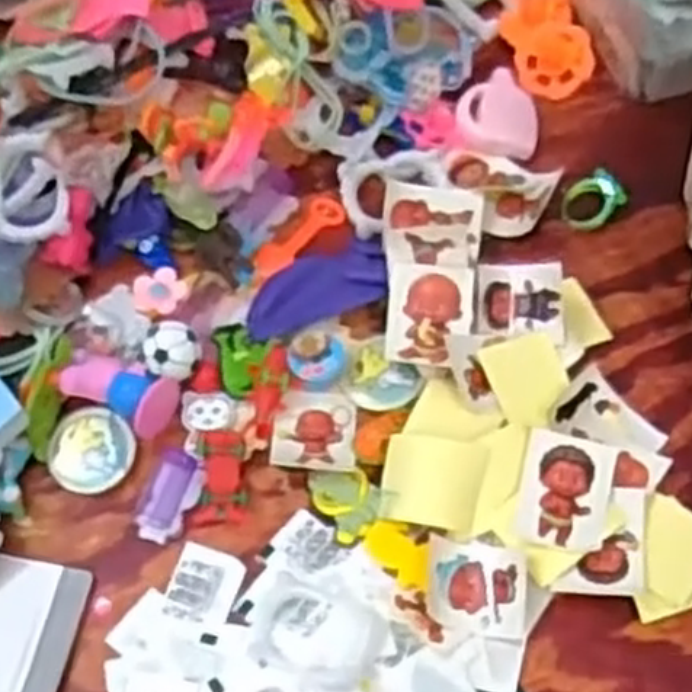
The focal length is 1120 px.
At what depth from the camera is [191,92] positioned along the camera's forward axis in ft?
1.479

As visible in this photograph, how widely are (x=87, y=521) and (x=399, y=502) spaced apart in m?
0.112

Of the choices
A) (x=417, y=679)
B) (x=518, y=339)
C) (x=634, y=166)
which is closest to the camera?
(x=417, y=679)

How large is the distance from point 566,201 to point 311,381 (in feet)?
0.428

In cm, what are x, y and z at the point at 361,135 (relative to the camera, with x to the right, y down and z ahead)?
(0.6, -8.5, 45.9)

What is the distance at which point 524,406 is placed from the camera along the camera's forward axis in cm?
40.3

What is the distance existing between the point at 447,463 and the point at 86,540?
13.1cm

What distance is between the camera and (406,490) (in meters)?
0.386

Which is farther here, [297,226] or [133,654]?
[297,226]

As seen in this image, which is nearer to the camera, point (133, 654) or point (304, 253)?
point (133, 654)

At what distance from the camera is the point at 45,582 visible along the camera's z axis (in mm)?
380

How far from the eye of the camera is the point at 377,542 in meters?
0.386

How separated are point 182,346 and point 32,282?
0.069 meters

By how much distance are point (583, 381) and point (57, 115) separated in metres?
0.226

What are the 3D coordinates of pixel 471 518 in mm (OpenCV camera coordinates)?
(44, 60, 385)

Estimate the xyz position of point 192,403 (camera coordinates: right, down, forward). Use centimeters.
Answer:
(-5.7, 2.1, 41.2)

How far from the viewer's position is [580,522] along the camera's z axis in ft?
1.239

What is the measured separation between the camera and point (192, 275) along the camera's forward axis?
0.436 meters

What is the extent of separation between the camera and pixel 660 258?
17.40 inches

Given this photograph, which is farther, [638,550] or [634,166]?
[634,166]

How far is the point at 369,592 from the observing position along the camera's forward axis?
1.239ft

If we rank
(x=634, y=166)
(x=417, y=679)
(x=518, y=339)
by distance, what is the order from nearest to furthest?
(x=417, y=679), (x=518, y=339), (x=634, y=166)

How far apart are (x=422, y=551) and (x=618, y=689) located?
0.255ft
